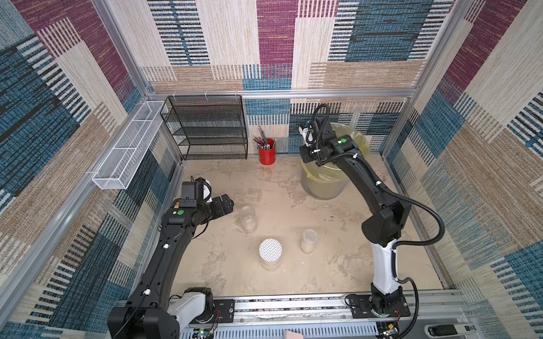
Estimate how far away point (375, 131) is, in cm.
115.9
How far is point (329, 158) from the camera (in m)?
0.64
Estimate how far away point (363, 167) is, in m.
0.57
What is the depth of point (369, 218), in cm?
55.8
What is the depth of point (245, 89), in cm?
96.0
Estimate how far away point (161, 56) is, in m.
0.83
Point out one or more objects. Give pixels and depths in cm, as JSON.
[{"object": "small jar with rice", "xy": [308, 245], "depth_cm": 84.9}, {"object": "red pen holder cup", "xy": [267, 156], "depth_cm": 116.0}, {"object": "pens in red cup", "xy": [261, 143], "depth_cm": 114.2}, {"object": "white wire mesh basket", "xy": [151, 115], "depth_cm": 93.7}, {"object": "empty clear plastic jar", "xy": [249, 223], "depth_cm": 91.6}, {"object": "black wire mesh shelf", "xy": [206, 127], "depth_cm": 112.4}]
